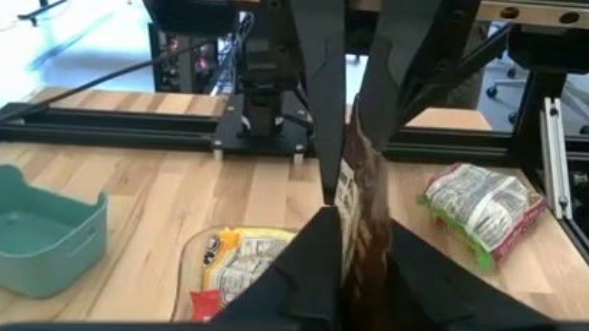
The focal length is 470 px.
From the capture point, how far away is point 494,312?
60mm

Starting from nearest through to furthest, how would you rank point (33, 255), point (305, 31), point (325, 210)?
point (325, 210)
point (305, 31)
point (33, 255)

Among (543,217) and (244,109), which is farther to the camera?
(244,109)

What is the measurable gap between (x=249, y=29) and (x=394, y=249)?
51.4 centimetres

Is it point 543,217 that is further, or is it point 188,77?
point 188,77

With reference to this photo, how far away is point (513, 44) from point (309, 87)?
0.100m

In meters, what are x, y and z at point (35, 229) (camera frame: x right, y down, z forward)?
(-0.270, 0.066, 0.497)

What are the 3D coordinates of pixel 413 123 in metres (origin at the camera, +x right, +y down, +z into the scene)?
(0.189, -0.067, 0.735)

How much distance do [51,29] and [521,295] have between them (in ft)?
14.265

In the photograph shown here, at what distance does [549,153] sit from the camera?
56.8 cm

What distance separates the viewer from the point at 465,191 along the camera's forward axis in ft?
1.652

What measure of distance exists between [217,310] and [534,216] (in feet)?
1.253

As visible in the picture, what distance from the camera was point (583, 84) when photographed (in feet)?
10.356

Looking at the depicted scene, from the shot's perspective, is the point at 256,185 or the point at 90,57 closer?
the point at 256,185

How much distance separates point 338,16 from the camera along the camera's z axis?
0.147m

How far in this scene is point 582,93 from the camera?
2905mm

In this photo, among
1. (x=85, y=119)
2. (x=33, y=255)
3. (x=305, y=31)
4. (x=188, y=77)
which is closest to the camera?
(x=305, y=31)

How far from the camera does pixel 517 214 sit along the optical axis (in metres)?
0.490

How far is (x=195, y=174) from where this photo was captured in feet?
1.972

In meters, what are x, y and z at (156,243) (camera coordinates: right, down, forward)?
(-0.140, 0.079, 0.486)

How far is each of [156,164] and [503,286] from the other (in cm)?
43.4

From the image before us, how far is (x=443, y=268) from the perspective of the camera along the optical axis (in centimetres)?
7.4

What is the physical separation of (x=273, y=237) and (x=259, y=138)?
324 mm
